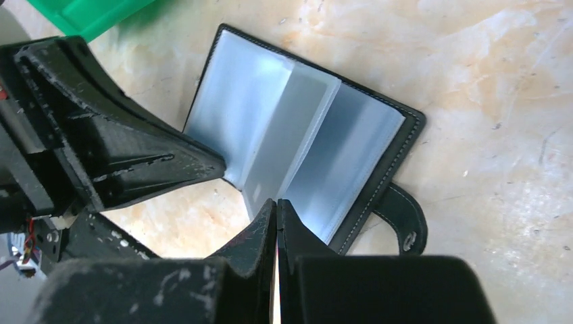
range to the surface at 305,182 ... 18.5 centimetres
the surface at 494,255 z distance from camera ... 14.7 centimetres
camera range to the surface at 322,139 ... 17.9 centimetres
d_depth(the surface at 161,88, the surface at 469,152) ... 10.7 centimetres
